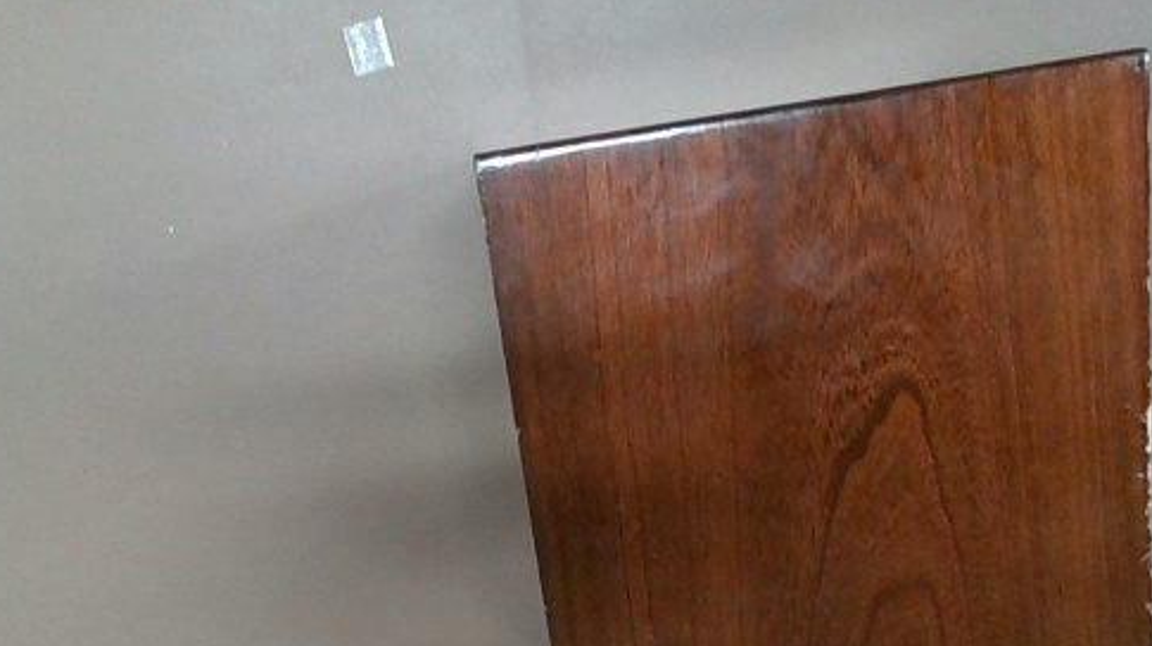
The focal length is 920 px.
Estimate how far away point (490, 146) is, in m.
0.558
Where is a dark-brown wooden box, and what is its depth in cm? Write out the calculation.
Pixel: (830, 340)
Opposite edges: (535, 534), (1145, 439)
Size in pixels = sqrt((1145 - 535)^2 + (534 - 439)^2) = 617 px
Real size ≈ 25.1 cm
Distance = focal length * real size / size in pixels = 920 * 25.1 / 617 = 37.4 cm
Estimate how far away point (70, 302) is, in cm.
58.7
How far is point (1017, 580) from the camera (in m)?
0.385
